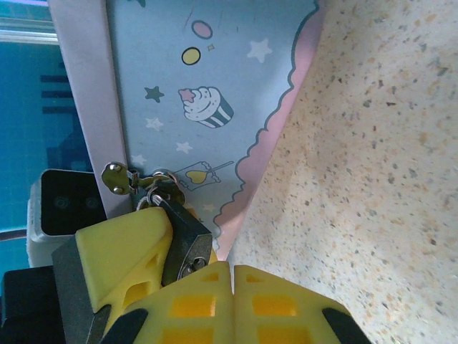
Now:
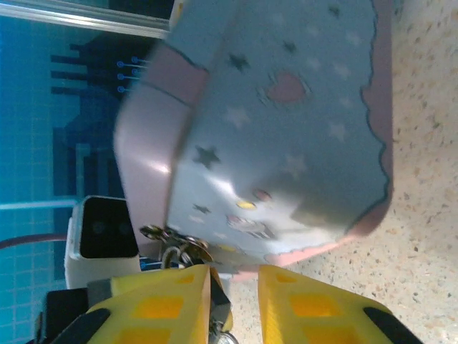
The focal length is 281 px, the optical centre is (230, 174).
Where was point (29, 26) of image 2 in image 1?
[17, 49]
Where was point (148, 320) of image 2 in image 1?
on the gripper
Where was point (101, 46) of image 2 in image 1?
hidden
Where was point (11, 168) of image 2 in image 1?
[7, 192]
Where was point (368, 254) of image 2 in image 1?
[373, 253]
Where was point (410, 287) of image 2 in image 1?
[431, 294]
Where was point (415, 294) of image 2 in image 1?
[439, 303]
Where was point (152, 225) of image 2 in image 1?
moved
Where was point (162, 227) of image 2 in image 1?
moved
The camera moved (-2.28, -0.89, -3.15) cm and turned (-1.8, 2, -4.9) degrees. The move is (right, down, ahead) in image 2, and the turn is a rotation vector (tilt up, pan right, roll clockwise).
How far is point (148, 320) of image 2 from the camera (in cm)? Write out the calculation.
Same point in image 1: it moves with the camera, so can't triangulate
Depth ≈ 5.9 cm
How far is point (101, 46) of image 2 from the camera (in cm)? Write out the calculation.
Same point in image 1: hidden, so can't triangulate
Depth ≈ 77.5 cm
